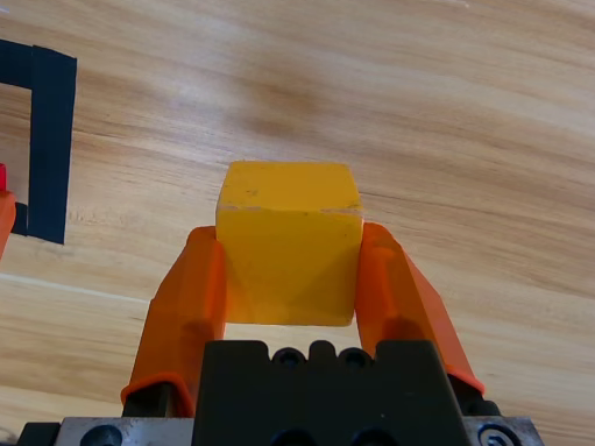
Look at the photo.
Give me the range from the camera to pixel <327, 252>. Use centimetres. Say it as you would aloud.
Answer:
Thirteen centimetres
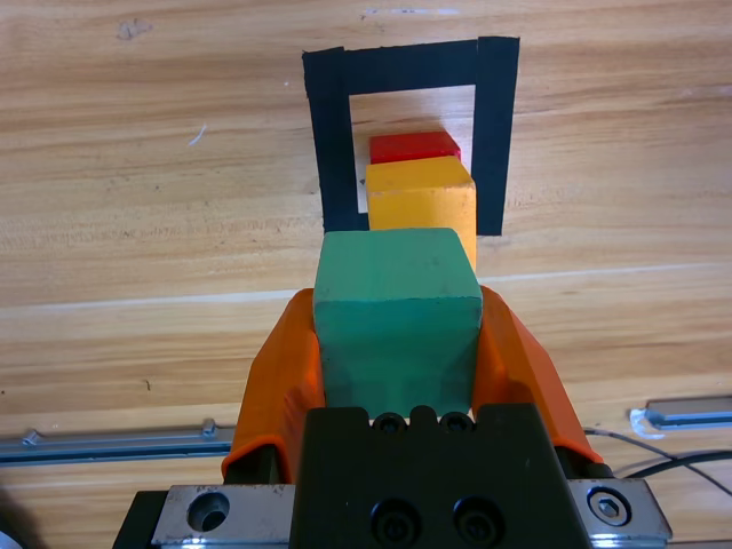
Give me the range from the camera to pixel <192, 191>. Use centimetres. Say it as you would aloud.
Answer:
Twenty-four centimetres
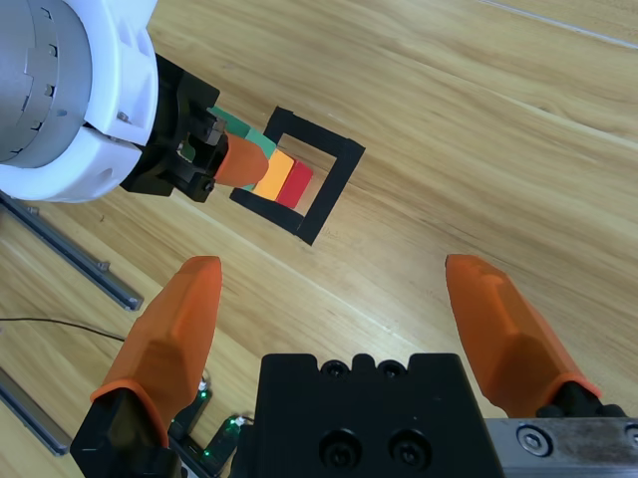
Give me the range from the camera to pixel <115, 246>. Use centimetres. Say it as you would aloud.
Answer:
Forty-four centimetres
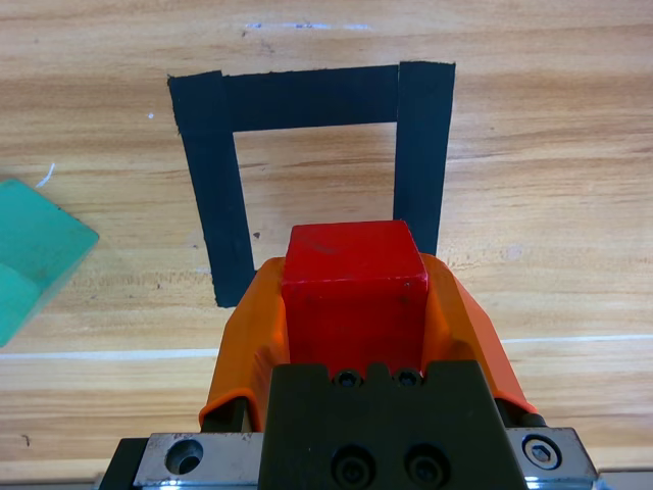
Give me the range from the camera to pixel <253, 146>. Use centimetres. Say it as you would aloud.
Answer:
Sixteen centimetres
